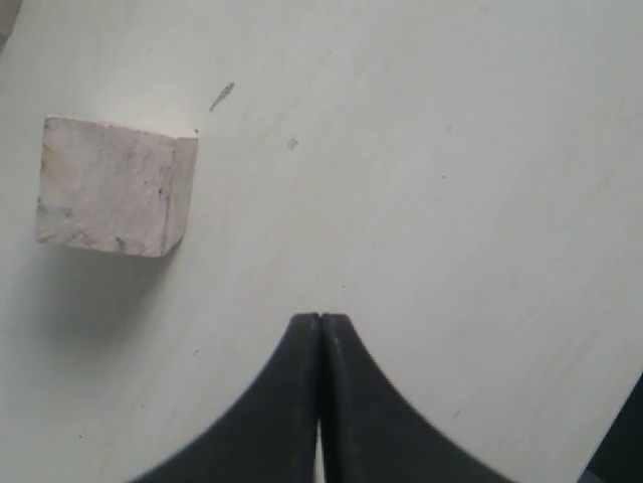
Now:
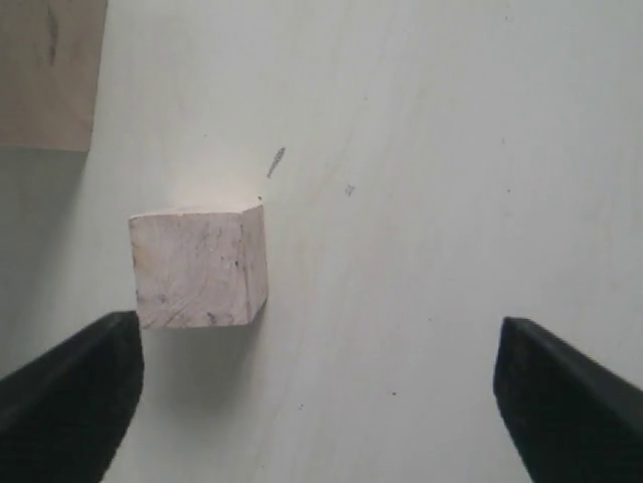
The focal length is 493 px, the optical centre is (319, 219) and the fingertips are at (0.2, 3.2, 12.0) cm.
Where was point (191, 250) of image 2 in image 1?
[111, 166]
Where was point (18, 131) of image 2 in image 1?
out of view
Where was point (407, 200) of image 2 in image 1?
[346, 167]
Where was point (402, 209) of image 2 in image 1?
[339, 175]
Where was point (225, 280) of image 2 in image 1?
[144, 206]
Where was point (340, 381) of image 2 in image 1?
[241, 332]
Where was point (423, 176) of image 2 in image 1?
[366, 147]
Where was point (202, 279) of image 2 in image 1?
[117, 200]
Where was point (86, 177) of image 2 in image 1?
[1, 63]
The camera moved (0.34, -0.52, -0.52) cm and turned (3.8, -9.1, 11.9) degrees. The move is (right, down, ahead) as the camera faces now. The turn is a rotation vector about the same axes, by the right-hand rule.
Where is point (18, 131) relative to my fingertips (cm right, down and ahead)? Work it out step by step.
Match in image 1: out of view, so can't triangulate
Depth by eye ≈ 16.2 cm
Right of the camera = (x - centre x) · depth / focal length = (18 - 319) · 16.2 / 493 = -9.9 cm
Down from the camera = (y - centre y) · depth / focal length = (131 - 219) · 16.2 / 493 = -2.9 cm
From the fingertips = (right, down, depth) - fingertips = (-9.9, -2.9, 16.2) - (0.2, 3.2, 12.0) = (-10.1, -6.1, 4.2) cm
Between the fingers? no
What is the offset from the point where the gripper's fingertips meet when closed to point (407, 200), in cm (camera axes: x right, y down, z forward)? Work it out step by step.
Match in image 1: (346, 167)
Lens distortion: small
Corrected for the turn = (346, 167) rotated by (-3.8, 9.1, -11.9) degrees = (417, 186)
Parallax in y = 186 - 200 = -14 px
Pixels from centre = 186 - 219 = -33 px
Depth = (focal length · move down - pixels from centre · move ahead) / parallax = (493 · (-0.52) - (-33) · (-0.52)) / (-14) = (-256.36 - 17.16) / (-14) = -273.52 / (-14) = 19.5 cm
Right of the camera = (x - centre x) · depth / focal length = (407 - 319) · 19.5 / 493 = 3.5 cm
Down from the camera = (y - centre y) · depth / focal length = (200 - 219) · 19.5 / 493 = -0.8 cm
From the fingertips = (right, down, depth) - fingertips = (3.5, -0.8, 19.5) - (0.2, 3.2, 12.0) = (3.3, -4.0, 7.5) cm
Between the fingers? no
